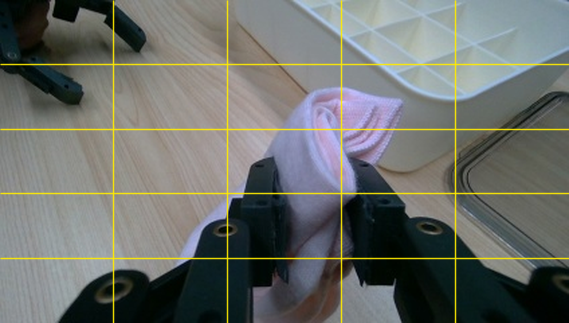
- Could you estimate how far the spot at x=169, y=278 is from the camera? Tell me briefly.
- Maybe 6.2 centimeters.
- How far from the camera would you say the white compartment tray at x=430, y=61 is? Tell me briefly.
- Around 22.5 centimeters.
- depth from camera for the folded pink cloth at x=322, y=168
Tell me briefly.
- 7.9 centimeters, roughly.
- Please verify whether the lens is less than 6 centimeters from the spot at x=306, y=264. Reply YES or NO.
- NO
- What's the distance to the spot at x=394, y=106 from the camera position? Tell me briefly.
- Maybe 9.8 centimeters.
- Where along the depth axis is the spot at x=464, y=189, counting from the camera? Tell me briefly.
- Around 20.6 centimeters.
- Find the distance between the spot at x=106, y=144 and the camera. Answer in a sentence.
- The depth is 22.5 centimeters.
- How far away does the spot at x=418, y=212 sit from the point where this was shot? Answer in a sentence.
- It's 19.7 centimeters away.
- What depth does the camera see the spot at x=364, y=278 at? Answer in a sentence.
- I'd say 7.5 centimeters.
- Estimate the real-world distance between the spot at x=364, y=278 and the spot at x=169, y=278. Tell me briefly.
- Around 4.7 centimeters, point to point.
